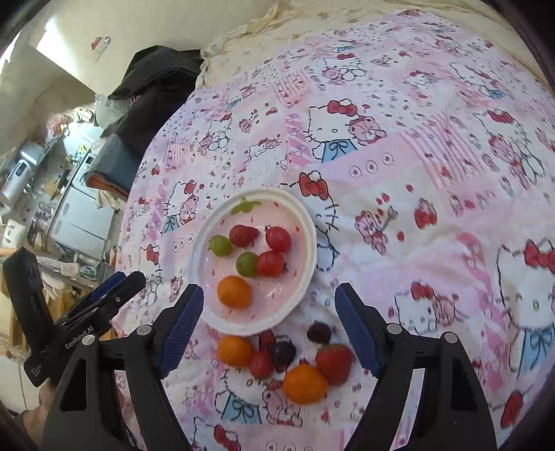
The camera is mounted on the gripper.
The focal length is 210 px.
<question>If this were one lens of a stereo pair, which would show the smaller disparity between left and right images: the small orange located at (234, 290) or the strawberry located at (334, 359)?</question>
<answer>The small orange.</answer>
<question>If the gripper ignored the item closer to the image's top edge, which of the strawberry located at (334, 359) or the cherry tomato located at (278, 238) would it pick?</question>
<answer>The strawberry.</answer>
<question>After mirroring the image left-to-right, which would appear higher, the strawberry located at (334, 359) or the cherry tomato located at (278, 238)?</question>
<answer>The cherry tomato.</answer>
